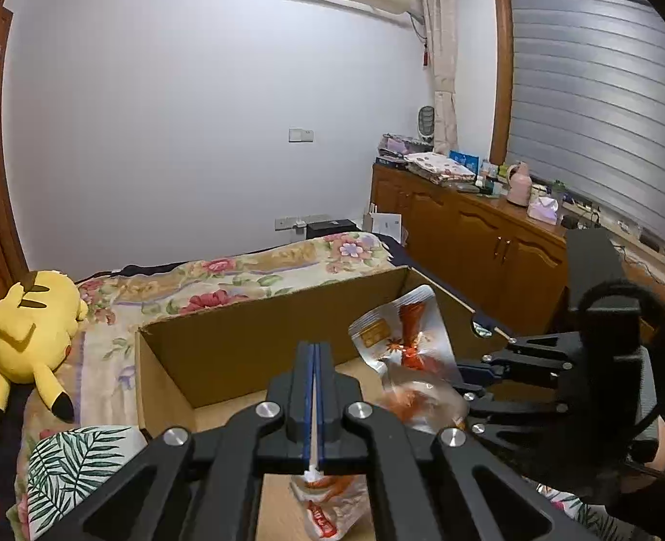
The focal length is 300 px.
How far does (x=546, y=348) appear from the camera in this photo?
6.57 inches

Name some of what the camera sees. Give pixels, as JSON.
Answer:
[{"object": "silver snack packet", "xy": [327, 515]}]

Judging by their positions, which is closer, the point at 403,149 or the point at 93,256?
the point at 93,256

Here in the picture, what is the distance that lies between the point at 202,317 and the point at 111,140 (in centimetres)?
167.0

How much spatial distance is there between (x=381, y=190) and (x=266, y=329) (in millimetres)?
2006

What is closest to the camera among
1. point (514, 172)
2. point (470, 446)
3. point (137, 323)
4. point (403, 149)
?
point (470, 446)

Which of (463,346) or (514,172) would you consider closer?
(463,346)

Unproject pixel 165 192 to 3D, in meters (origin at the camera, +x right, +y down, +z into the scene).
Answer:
(-0.992, -0.468, 1.528)

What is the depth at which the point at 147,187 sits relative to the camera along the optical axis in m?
1.457

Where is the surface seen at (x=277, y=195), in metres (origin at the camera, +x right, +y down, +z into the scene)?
(-0.362, -0.499, 1.917)

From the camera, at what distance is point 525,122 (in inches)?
55.05

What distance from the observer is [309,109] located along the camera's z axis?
1.718 m

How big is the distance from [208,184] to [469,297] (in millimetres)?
1682

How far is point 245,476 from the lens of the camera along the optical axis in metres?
0.053

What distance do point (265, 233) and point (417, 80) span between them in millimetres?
1696

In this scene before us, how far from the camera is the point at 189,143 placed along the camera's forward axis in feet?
4.838

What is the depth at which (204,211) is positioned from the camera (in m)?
1.713

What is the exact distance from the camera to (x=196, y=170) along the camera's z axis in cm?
157.0
